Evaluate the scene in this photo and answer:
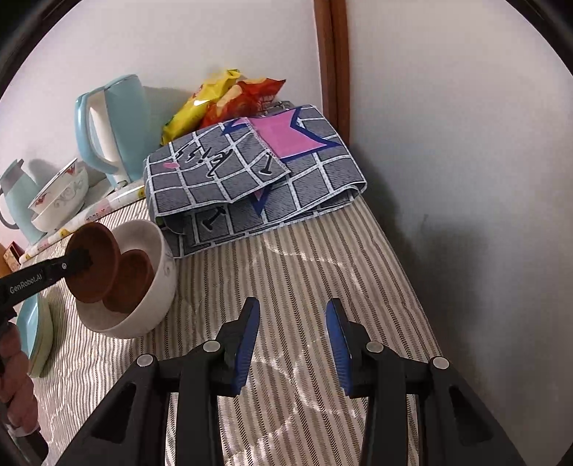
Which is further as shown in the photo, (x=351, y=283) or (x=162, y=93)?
(x=162, y=93)

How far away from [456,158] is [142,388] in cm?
33.0

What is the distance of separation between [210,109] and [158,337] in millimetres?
347

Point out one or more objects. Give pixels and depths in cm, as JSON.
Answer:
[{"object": "white bowl", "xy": [160, 289], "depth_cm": 15.6}]

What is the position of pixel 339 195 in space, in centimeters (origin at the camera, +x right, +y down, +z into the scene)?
(5.7, -4.1, 23.8)

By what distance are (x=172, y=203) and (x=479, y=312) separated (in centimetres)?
39.5

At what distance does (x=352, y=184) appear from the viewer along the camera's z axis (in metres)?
0.220

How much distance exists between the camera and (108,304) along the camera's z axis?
16.0cm

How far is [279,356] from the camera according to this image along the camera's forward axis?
160mm

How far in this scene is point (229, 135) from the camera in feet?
0.896

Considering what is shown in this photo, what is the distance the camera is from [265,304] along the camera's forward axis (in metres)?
0.190

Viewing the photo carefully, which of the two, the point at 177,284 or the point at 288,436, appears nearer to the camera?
the point at 288,436

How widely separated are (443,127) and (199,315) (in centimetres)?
34.9

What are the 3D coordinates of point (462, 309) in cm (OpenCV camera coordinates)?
(25.8, 10.8, 24.2)

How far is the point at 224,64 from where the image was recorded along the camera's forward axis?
0.365 m

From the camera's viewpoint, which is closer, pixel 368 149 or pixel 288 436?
pixel 288 436

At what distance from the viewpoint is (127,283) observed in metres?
0.163

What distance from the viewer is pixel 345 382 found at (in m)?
0.061
